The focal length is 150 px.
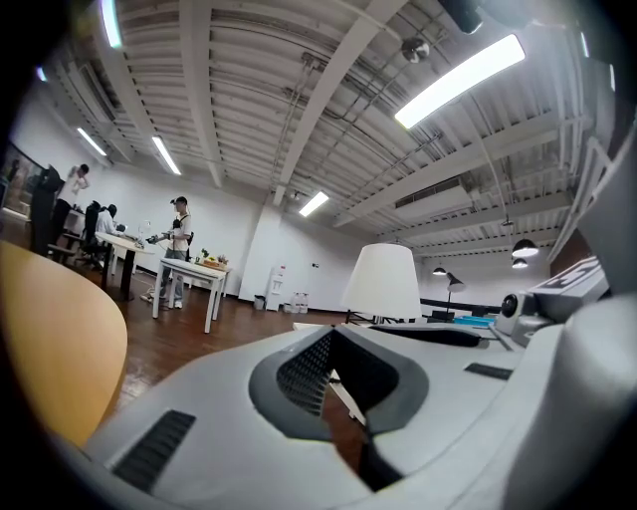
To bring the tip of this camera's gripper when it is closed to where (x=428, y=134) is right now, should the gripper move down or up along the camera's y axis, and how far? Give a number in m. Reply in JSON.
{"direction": "up", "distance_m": 1.521}

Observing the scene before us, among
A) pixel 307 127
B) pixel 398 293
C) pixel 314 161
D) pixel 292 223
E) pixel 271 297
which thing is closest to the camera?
pixel 398 293

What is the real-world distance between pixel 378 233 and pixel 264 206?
12.359 ft

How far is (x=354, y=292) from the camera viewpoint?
336 millimetres

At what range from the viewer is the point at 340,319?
3681 mm

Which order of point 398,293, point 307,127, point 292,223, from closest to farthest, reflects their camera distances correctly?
point 398,293 → point 307,127 → point 292,223

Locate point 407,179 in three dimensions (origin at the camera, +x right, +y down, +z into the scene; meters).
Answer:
(1.311, -1.183, 2.223)

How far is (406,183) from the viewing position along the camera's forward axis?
2251mm

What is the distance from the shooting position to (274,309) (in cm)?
320.6

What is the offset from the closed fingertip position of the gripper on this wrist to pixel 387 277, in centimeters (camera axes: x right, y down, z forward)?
(12.0, 0.7, 20.4)

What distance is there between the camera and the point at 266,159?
8.133 feet

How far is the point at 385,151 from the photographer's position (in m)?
1.906

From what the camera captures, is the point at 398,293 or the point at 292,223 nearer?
the point at 398,293

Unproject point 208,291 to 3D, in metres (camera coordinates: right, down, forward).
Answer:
(-2.892, 0.991, 2.946)

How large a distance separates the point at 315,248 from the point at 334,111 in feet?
10.558

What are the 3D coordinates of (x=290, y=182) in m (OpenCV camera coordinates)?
(-0.886, -1.518, 3.150)

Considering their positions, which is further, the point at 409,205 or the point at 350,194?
the point at 350,194

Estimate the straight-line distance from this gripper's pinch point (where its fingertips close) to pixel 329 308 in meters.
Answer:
4.413

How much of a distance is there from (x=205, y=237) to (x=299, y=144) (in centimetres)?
298.3

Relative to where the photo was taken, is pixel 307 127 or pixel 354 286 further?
pixel 307 127

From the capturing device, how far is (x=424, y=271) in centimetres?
520.3

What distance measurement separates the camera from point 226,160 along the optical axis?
255.2cm

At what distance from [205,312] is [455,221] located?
5.338 metres

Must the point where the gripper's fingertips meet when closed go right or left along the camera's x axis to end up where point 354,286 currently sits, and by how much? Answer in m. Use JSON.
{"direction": "right", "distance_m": 0.052}

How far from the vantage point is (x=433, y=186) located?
2.144 metres

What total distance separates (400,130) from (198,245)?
14.398ft

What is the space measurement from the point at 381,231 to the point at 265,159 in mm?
4003
